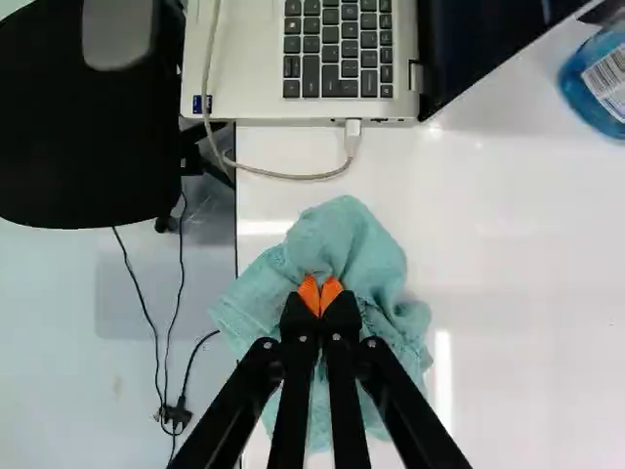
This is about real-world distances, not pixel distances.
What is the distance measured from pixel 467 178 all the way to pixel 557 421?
0.821 ft

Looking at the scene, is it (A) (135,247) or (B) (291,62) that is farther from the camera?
(A) (135,247)

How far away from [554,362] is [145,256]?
1.248 m

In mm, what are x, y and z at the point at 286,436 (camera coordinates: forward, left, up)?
(83, 13, -70)

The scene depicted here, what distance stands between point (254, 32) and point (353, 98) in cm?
11.0

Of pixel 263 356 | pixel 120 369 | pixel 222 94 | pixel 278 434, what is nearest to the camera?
pixel 278 434

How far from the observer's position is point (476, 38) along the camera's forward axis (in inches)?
6.35

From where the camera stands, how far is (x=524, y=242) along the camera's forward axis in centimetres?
22.1

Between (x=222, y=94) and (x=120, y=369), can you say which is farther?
(x=120, y=369)

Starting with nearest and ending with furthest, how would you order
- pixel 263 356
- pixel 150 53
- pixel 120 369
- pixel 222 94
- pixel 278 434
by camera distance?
1. pixel 278 434
2. pixel 263 356
3. pixel 222 94
4. pixel 150 53
5. pixel 120 369

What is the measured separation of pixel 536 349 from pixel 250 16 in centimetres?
41.3

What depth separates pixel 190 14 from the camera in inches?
8.33

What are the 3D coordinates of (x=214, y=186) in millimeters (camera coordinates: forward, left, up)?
(1003, 461, 246)

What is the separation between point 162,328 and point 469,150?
1199 mm

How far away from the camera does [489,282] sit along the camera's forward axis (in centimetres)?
21.9

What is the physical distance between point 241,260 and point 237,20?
0.223m

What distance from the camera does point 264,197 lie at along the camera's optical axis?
0.219 m

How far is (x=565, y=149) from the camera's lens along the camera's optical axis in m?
0.225

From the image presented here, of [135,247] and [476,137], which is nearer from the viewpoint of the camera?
[476,137]

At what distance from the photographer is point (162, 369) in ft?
3.184

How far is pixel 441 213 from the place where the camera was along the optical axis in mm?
221

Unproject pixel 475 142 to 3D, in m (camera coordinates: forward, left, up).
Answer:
(0.224, -0.149, 0.098)

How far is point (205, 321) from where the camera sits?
98.2cm
